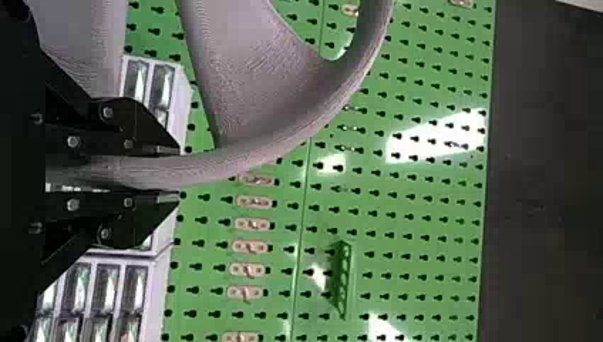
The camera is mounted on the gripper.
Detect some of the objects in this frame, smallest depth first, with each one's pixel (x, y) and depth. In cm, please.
beige metal connector plate: [243, 292], 65.8 cm
beige metal connector plate: [236, 268], 66.2 cm
beige metal connector plate: [239, 245], 66.5 cm
beige metal connector plate: [245, 224], 67.2 cm
beige metal connector plate: [246, 201], 67.6 cm
green perforated bracket: [371, 228], 73.3 cm

